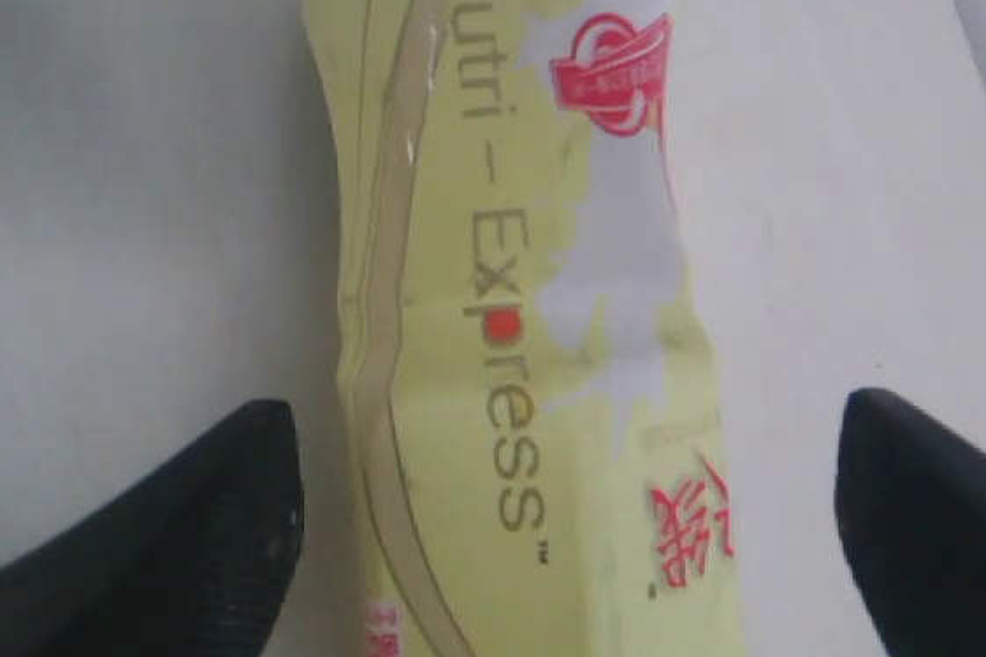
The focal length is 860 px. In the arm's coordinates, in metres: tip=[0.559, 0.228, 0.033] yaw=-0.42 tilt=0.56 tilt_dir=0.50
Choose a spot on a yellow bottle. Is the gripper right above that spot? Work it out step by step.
Yellow bottle: pixel (512, 271)
Going straight down, the gripper lands at: (570, 459)
Offset right in the image ≈ -0.007 m
Offset up in the image ≈ 0.026 m
Image right, in the arm's axes = (cos(yaw), sin(yaw)) = (cos(-0.42), sin(-0.42)) = (0.913, -0.408)
Image up, in the arm's axes = (-sin(yaw), cos(yaw)) = (0.408, 0.913)
Move = offset right × image right + offset up × image up = -0.007 × (0.913, -0.408) + 0.026 × (0.408, 0.913) = (0.004, 0.027) m
New position = tip + move = (0.559, 0.228) + (0.004, 0.027) = (0.563, 0.255) m
Distance to move = √(0.004² + 0.027²) = 0.027 m
Lined up (within 0.02 m)? 0.027 ≥ 0.02, so no
